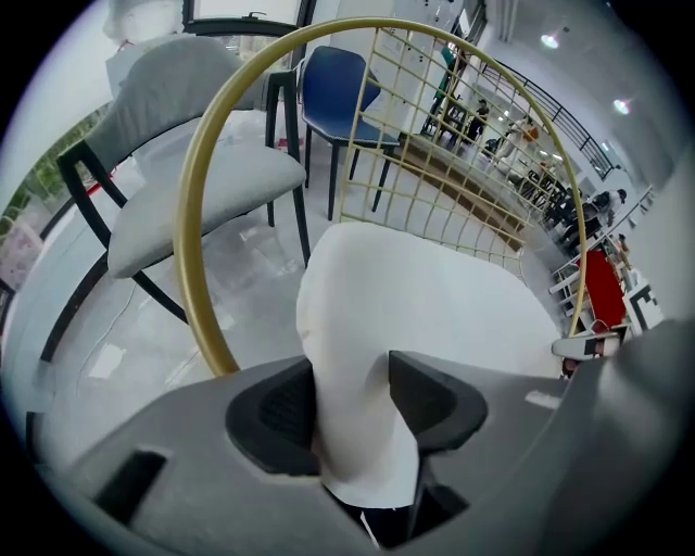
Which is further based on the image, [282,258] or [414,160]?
[414,160]

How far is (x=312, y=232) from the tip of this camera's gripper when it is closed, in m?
0.744

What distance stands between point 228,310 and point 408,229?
3.267 ft

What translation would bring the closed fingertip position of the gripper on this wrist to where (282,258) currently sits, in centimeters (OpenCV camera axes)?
(-29.9, -12.9, 55.3)

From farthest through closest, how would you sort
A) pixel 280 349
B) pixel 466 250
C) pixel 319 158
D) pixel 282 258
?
pixel 319 158
pixel 466 250
pixel 282 258
pixel 280 349

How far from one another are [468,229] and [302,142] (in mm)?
1387

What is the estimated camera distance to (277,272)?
0.629m

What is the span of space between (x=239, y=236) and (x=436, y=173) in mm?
1779

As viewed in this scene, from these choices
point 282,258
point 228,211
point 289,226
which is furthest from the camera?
point 289,226

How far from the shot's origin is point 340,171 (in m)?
1.103

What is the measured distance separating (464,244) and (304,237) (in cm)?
106.9

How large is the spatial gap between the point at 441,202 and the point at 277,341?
5.093 feet

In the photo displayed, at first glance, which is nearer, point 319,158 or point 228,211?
point 228,211

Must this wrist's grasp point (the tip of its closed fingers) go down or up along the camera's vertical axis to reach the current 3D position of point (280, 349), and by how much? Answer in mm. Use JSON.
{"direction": "down", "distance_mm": 186}

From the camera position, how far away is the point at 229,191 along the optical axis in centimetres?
21.1

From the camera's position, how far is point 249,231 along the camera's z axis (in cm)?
69.8

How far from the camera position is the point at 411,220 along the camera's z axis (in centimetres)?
100.3

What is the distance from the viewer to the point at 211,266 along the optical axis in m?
0.570

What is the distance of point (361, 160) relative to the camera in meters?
1.311

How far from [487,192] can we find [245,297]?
7.290ft

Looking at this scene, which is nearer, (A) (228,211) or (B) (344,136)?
(A) (228,211)

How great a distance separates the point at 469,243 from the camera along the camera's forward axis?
104.0 cm

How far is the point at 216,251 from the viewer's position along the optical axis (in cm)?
61.1

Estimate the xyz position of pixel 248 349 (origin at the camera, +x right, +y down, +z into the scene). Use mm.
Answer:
(-342, 239, 465)

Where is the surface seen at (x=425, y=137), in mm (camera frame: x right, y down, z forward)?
(958, -1828, 1658)

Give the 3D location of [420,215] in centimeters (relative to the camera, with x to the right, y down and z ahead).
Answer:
(48.4, -43.1, 106.4)

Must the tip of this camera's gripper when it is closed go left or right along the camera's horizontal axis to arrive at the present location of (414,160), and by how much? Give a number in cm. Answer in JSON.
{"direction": "right", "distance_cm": 64.4}
